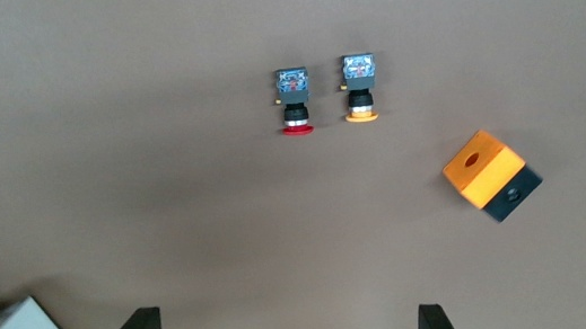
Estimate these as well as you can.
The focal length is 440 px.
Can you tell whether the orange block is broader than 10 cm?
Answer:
No
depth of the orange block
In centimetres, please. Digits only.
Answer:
49
